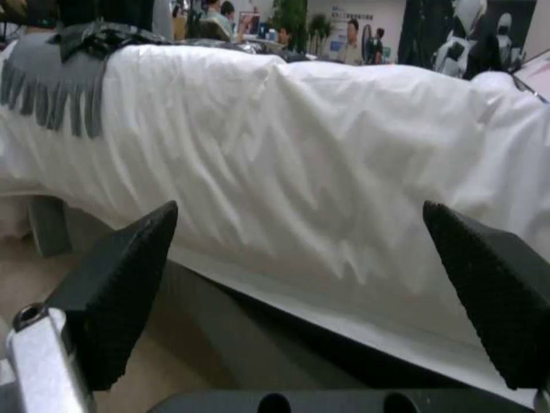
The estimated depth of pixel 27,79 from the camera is 27.7 inches.
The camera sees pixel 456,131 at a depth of 11.9 inches.
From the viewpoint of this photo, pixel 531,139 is 9.9 inches away.
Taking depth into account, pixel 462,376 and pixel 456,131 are 7.5 inches apart.
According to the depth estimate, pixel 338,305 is 14.0 inches from the camera.
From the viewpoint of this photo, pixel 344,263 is 13.6 inches away.
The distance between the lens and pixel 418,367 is 12.3 inches.
